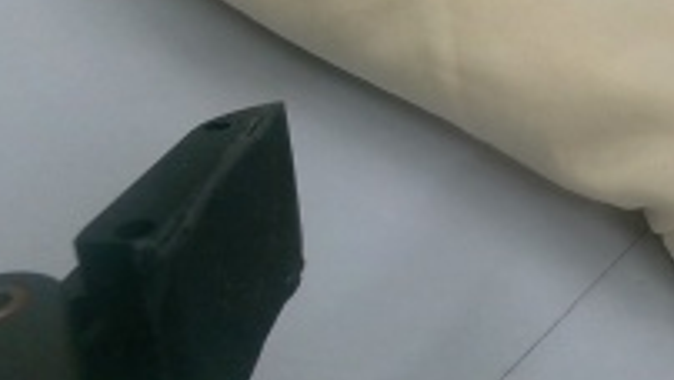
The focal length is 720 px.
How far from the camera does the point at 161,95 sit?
0.21m

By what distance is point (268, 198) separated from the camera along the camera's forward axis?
0.342ft

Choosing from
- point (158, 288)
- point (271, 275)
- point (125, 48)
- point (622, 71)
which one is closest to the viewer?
point (158, 288)

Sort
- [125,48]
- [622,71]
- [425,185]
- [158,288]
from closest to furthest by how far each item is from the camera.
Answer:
[158,288]
[622,71]
[425,185]
[125,48]

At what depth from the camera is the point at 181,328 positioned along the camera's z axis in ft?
0.27

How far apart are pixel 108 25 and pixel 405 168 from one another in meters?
0.09

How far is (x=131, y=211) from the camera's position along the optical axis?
8.5 cm

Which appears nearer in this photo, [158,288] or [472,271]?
[158,288]

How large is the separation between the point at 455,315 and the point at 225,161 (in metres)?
0.09

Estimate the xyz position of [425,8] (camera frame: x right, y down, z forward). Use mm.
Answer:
(23, -46, 183)

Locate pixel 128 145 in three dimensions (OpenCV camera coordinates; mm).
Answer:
(-51, -11, 197)

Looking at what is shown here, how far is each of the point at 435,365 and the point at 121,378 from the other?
0.306ft

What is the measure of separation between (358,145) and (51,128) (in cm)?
7.7

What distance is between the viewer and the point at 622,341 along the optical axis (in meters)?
0.17

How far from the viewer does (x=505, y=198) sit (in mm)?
190

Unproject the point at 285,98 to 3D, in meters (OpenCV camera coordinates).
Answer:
(-0.013, -0.025, 0.207)

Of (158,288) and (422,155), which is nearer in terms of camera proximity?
(158,288)

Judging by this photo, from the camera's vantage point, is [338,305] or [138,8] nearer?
[338,305]

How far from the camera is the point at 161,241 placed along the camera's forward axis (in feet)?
0.26

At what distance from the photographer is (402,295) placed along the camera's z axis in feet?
0.57

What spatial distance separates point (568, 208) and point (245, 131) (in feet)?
0.38

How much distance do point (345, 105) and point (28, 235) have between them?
0.275 feet

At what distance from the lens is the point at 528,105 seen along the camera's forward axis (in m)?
0.17
